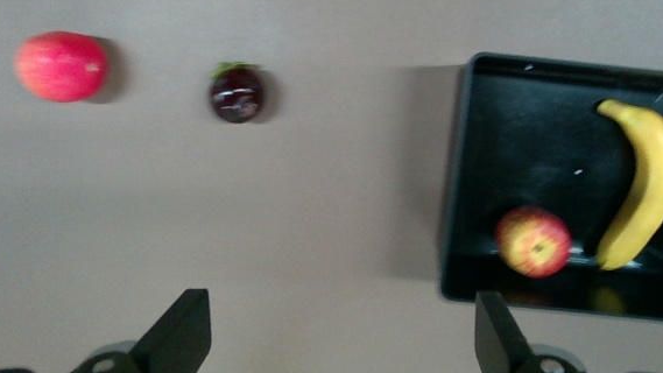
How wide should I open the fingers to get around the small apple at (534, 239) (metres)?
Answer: 0.078 m
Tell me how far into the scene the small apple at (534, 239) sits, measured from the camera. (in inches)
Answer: 18.3 in
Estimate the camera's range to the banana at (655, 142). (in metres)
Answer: 0.471 m
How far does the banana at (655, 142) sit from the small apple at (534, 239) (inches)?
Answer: 6.5 in
